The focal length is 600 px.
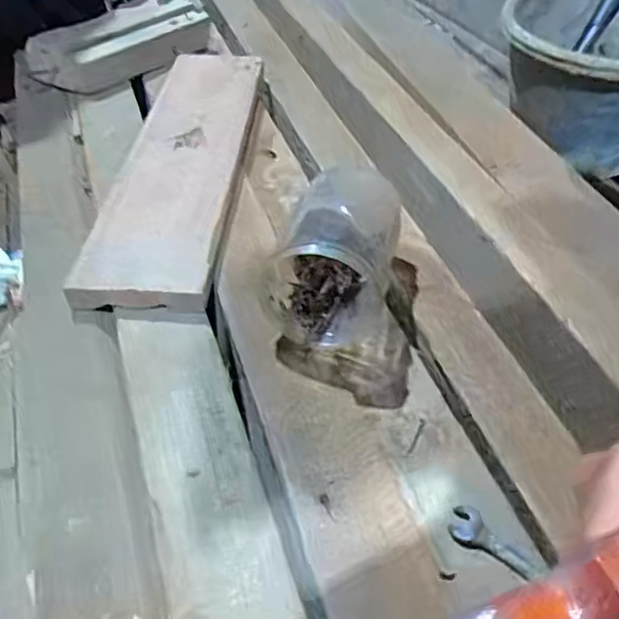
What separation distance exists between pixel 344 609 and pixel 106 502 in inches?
6.66

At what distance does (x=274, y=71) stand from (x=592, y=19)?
18.81 inches

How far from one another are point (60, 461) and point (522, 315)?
17.06 inches

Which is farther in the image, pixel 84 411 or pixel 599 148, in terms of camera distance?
pixel 599 148

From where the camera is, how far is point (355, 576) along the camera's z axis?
365mm

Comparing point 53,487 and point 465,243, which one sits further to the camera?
point 465,243

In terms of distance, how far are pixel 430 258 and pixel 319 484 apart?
10.58 inches

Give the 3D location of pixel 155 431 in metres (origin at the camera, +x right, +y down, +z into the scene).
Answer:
(-0.113, 0.089, 0.435)

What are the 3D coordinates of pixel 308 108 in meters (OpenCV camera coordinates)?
(-0.002, -0.278, 0.824)

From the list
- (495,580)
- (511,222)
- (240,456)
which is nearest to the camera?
(495,580)

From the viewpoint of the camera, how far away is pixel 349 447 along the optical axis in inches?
16.96

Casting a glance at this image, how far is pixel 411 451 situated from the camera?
1.434ft

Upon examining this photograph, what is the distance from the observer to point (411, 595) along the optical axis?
1.192ft

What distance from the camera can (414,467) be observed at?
42.7 cm

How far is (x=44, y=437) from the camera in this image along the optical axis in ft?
1.431

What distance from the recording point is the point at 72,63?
2.593 feet

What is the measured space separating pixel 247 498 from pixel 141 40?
0.696 meters

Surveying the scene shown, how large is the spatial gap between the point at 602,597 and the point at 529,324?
42.4 cm

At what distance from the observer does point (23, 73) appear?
2.580 ft

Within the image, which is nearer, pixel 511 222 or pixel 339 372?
pixel 339 372

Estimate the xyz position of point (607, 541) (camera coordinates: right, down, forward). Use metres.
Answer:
(0.099, 0.077, 0.199)

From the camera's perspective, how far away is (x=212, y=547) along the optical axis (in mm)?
378

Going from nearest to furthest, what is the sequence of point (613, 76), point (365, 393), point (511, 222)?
point (365, 393) → point (511, 222) → point (613, 76)
